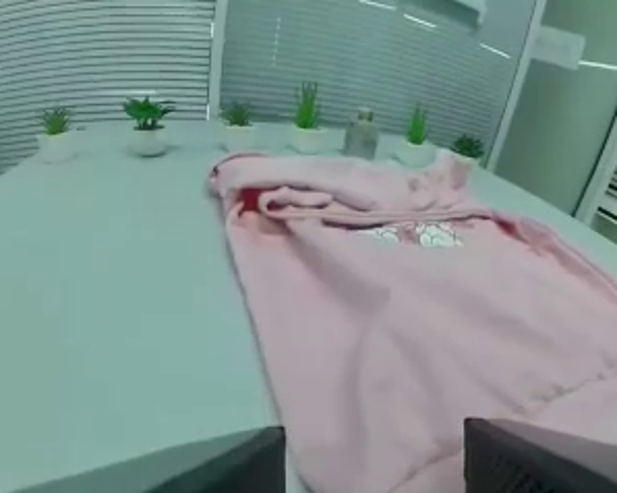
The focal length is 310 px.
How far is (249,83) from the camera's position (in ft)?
3.009

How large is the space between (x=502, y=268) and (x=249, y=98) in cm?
90.6

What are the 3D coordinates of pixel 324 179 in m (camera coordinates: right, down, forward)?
(0.015, -0.071, 0.326)

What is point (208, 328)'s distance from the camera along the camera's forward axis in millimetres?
186

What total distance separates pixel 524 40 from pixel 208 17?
45.34 inches

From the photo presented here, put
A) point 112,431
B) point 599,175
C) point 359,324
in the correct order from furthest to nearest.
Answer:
point 599,175
point 359,324
point 112,431

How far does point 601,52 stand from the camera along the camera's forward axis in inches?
42.04

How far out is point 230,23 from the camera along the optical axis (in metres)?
0.819

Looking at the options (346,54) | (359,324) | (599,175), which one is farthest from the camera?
(599,175)

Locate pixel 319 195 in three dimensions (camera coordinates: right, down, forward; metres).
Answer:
(0.011, -0.051, 0.312)

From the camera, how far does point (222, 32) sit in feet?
2.665

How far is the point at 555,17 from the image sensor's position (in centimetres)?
120.2

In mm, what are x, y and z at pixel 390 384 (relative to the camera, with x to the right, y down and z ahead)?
(39, 69, 142)

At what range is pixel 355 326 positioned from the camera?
0.185 m

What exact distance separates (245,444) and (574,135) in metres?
2.025

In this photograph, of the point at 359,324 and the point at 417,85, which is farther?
the point at 417,85

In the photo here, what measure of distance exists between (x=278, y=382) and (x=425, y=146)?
0.594 metres

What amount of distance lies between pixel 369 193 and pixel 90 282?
0.271 metres

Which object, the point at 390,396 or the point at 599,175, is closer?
the point at 390,396

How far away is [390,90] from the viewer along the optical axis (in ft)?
3.282

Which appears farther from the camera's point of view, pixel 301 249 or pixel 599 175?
pixel 599 175

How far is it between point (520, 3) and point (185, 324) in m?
1.485

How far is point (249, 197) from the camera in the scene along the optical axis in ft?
0.976
